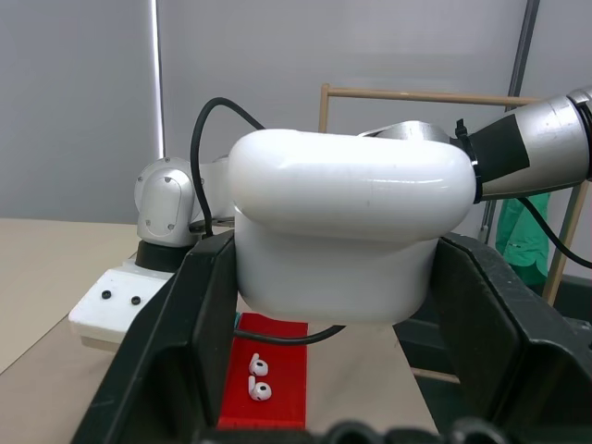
- Report the point-to-point distance between the spot at (302, 413) and the spot at (167, 297). Give it in cm.
= 26.5
- Is the spot at (400, 203) nearer the camera than the spot at (302, 413) is? (Y/N)
= Y
- delta depth the spot at (561, 183) vs the spot at (167, 297), in cm?
= 20.2
- At what distance from the camera does the spot at (531, 409) appear, in cm?
= 6.2
